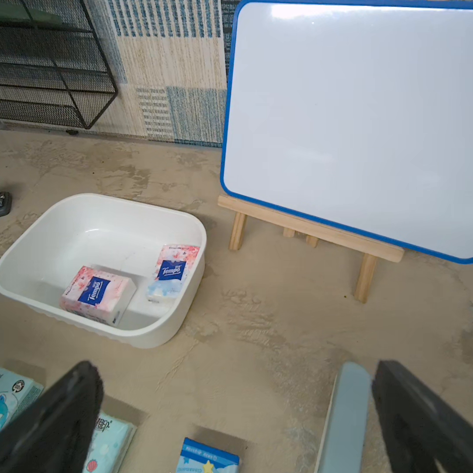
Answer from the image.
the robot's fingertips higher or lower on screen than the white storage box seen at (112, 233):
lower
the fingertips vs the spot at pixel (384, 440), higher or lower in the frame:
higher
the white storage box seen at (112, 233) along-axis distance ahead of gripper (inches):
13
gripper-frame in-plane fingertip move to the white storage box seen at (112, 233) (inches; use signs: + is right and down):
[-8, 6]
